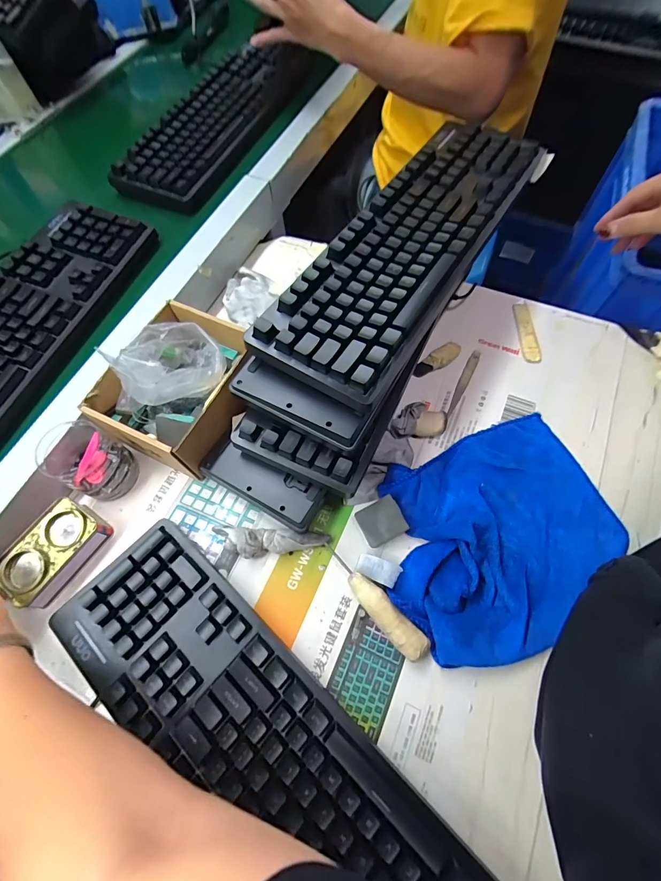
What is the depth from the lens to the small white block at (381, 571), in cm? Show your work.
Edge pixels: (357, 562), (398, 577)
Actual size parallel to the image plane ≈ 4.4 cm
Size in pixels = sqrt((398 - 357)^2 + (577 - 562)^2) = 44 px
Focal length ≈ 380 px
Distance from the camera = focal length * actual size / size in pixels = 380 * 4.4 / 44 = 38.0 cm
